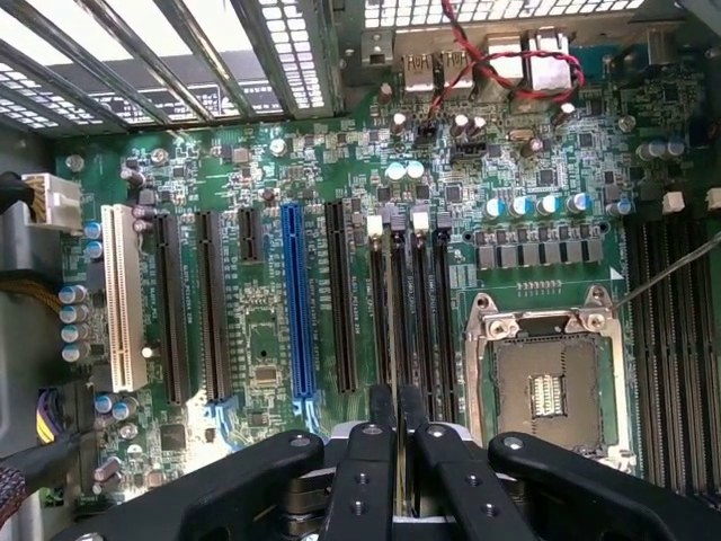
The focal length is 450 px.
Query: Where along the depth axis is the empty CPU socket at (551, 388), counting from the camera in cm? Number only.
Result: 21.3
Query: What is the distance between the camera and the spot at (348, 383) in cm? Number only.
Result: 21.1
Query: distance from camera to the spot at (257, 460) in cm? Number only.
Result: 9.4
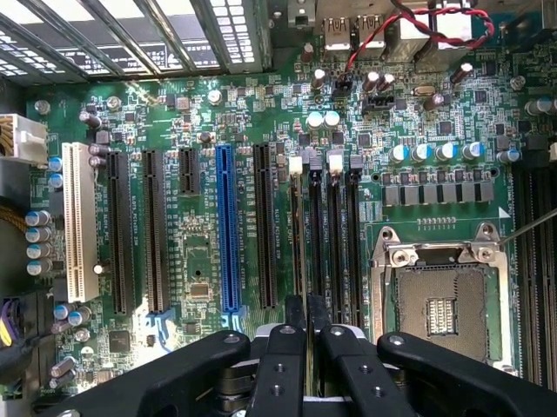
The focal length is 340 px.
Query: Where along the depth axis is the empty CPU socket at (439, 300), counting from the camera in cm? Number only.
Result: 19.0
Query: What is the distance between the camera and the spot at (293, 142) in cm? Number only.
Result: 19.4
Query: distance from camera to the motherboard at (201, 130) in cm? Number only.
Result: 19.6
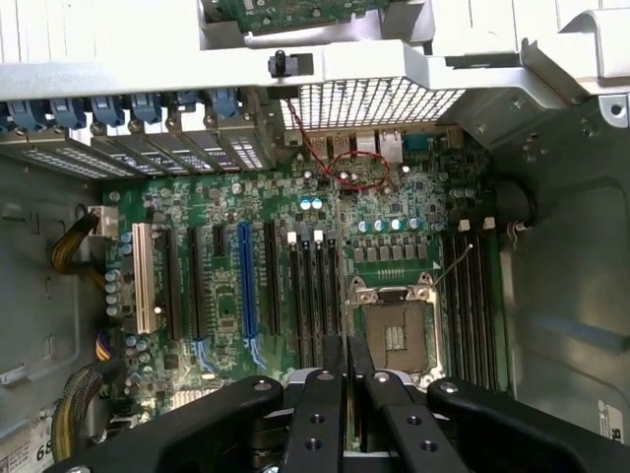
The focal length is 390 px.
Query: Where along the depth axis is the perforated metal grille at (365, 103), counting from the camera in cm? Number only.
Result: 24.1
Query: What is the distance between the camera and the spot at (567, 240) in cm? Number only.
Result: 23.4
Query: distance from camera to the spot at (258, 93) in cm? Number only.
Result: 21.3
